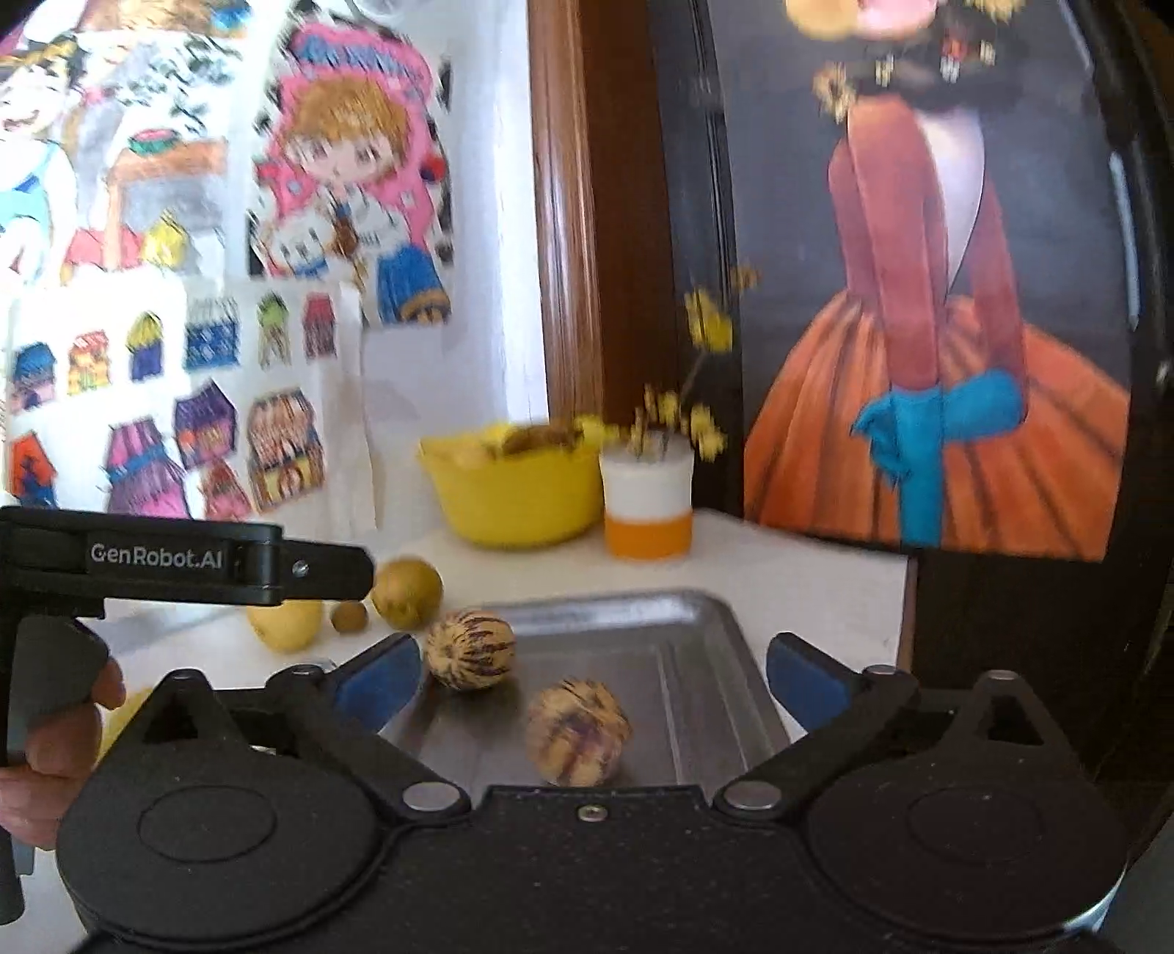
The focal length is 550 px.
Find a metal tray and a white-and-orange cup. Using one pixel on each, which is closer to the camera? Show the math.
Metal tray: at (674, 657), depth ≈ 32.6 cm
White-and-orange cup: at (646, 494), depth ≈ 44.5 cm
Depths: 32.6 < 44.5
Answer: metal tray
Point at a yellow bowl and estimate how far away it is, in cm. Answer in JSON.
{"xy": [536, 498], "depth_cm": 48.0}
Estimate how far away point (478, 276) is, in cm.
60.5
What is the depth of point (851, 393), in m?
0.662
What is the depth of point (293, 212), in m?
0.389
